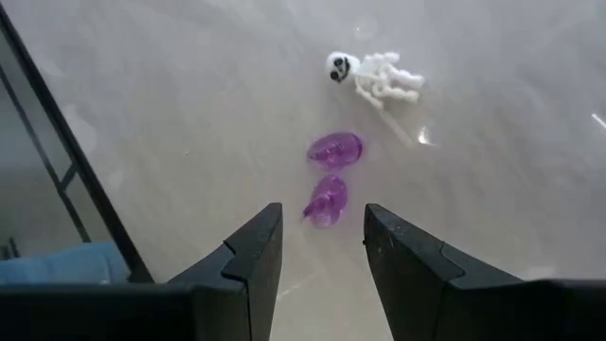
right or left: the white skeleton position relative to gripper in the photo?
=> Right
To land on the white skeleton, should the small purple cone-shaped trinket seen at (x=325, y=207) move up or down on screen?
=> Up
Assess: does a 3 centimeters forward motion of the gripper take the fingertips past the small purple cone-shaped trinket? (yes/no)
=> Yes
